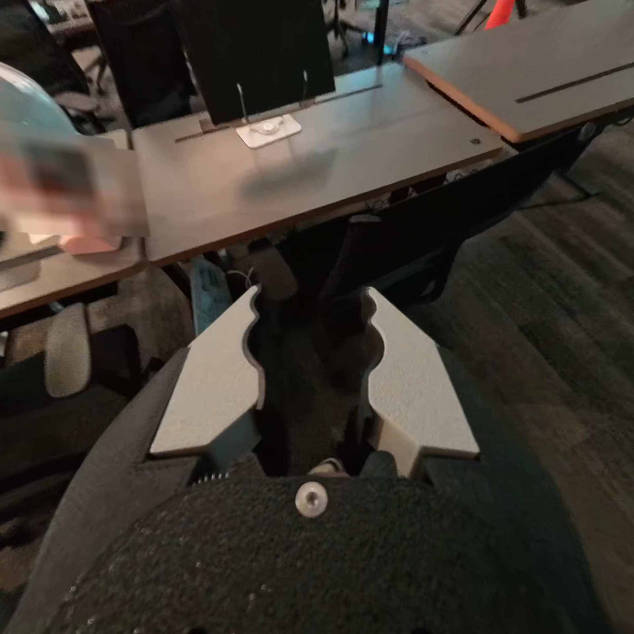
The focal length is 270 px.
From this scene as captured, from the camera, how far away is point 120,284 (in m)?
1.582

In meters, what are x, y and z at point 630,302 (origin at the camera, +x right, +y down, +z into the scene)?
(1.571, -0.070, 1.331)

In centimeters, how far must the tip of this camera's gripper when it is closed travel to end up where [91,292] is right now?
95.4

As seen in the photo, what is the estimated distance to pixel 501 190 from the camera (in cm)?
44.6

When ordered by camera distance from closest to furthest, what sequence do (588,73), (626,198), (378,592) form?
(378,592)
(588,73)
(626,198)

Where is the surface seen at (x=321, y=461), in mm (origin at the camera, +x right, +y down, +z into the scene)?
(17, 591, 1090)

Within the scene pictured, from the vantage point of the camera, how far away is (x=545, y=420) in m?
1.113

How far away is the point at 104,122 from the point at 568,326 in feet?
13.026

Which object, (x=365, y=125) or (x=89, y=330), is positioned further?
(x=365, y=125)

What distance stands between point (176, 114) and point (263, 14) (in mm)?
850

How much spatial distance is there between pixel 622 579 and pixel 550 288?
1162 millimetres

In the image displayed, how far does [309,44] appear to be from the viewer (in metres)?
0.846

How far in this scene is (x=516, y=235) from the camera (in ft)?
5.157

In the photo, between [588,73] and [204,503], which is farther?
[588,73]

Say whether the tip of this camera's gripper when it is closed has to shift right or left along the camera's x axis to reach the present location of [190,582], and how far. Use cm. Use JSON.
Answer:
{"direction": "left", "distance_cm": 1.8}

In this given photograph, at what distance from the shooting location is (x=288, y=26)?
814mm

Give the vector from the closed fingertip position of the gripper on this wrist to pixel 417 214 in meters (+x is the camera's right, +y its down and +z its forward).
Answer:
(0.150, -0.138, 0.243)

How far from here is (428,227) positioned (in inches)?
17.07

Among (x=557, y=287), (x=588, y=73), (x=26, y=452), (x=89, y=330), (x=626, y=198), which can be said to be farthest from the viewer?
(x=626, y=198)

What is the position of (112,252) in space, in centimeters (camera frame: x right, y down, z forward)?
(-58.7, -18.6, 76.4)

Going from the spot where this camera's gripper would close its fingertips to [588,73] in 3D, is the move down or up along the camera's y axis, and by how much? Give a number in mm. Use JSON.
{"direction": "up", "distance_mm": 913}

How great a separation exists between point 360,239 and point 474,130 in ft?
3.085

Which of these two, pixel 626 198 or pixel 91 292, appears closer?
pixel 91 292

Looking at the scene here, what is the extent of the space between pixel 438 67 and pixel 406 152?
555 mm

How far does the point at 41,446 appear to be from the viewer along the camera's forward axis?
746mm

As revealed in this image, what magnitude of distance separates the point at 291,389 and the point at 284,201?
80.4 cm

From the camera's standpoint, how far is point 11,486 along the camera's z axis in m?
0.584
